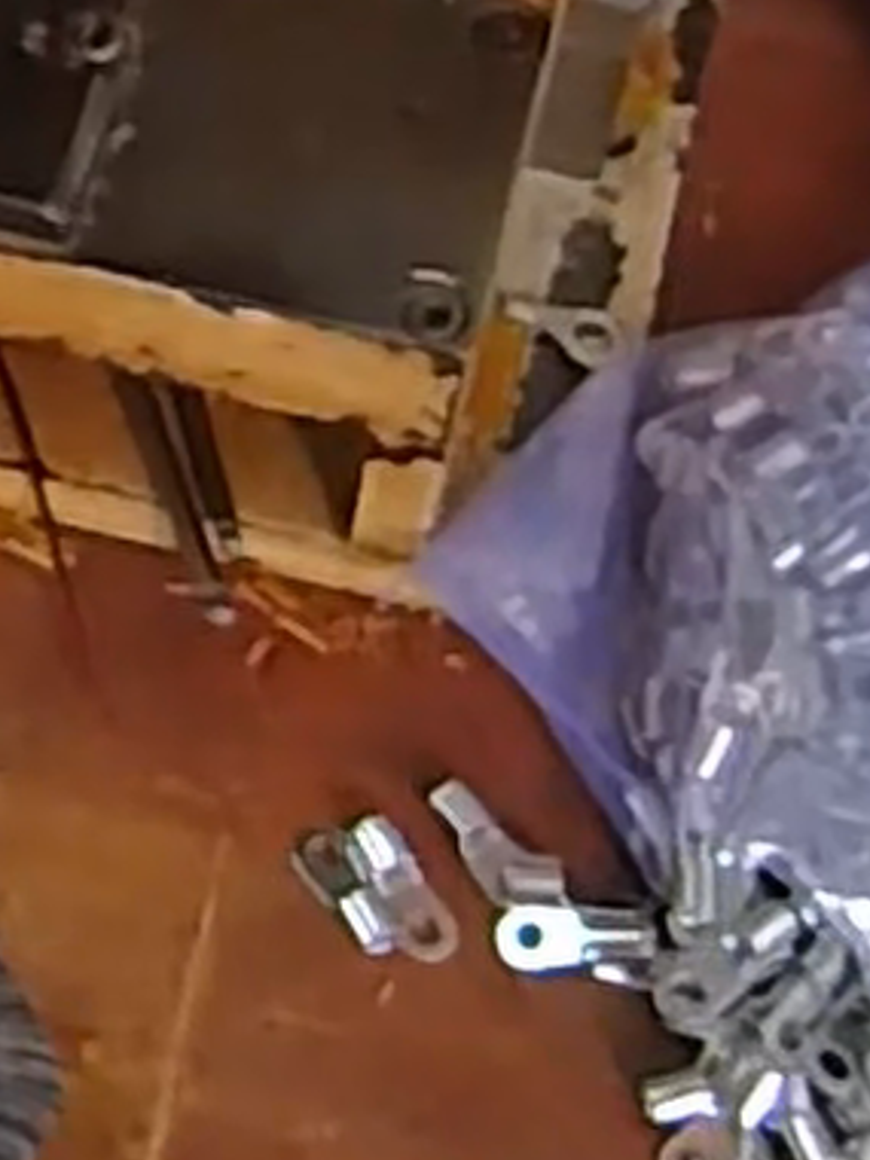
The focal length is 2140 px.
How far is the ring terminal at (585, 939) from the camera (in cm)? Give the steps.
Opposite edges: (493, 937), (657, 949)
Actual span ≈ 3.1 cm
Span in the image = √((657 − 493)² + (949 − 937)²) = 164 px
Depth = focal length × actual span ÷ span in the image = 2140 × 3.1 ÷ 164 = 40.5 cm
